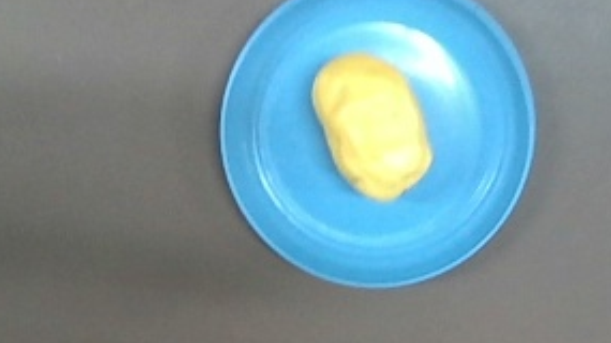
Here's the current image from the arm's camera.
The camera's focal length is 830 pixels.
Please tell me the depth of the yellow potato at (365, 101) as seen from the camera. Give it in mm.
Roughly 484 mm from the viewpoint.
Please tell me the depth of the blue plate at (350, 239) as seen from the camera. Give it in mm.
Roughly 552 mm from the viewpoint.
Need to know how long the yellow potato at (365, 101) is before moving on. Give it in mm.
It's 89 mm long.
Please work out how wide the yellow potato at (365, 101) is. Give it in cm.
The yellow potato at (365, 101): about 5.7 cm.
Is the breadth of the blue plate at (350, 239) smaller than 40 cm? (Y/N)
Y
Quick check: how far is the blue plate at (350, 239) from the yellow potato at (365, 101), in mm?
I'd say 102 mm.
